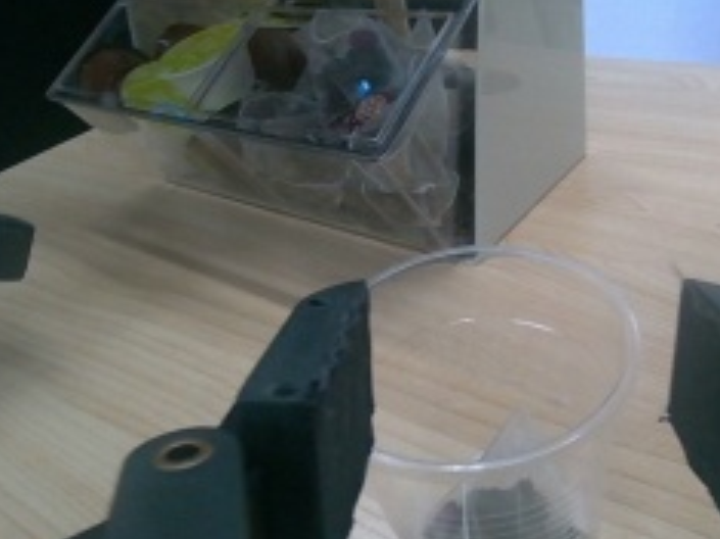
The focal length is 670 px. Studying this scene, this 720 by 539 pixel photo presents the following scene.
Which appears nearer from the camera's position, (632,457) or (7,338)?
(632,457)

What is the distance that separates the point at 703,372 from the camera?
8.8 cm

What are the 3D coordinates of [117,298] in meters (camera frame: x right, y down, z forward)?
(-0.124, 0.016, 0.372)

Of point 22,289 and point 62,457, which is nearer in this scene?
point 62,457

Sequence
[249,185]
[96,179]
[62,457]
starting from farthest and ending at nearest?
[96,179] > [249,185] > [62,457]

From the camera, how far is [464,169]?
314 millimetres

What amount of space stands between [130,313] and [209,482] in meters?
0.31

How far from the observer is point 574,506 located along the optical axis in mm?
134

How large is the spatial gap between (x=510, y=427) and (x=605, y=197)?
0.555 ft

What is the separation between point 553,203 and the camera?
35.7cm

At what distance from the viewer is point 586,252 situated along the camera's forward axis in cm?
31.4

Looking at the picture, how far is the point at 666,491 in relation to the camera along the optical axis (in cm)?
19.9

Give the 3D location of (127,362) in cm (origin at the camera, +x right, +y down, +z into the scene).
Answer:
(-10.4, 4.3, 32.2)

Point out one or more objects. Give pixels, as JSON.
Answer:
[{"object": "clear plastic cup", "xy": [504, 448]}]

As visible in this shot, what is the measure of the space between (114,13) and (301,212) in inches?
7.05

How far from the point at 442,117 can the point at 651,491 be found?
0.580ft

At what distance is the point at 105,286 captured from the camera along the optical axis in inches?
15.16

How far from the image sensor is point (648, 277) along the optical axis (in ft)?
0.94
